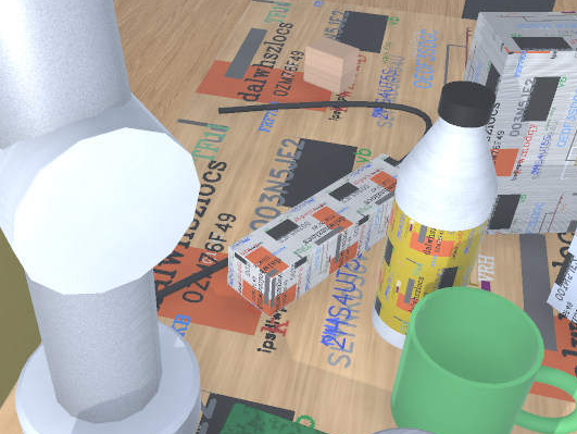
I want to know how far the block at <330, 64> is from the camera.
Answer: About 75.8 cm.
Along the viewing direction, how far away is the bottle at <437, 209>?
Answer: About 42.5 cm.
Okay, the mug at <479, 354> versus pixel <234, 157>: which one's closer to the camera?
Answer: The mug at <479, 354>.
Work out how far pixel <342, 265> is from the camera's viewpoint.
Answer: About 56.6 cm.
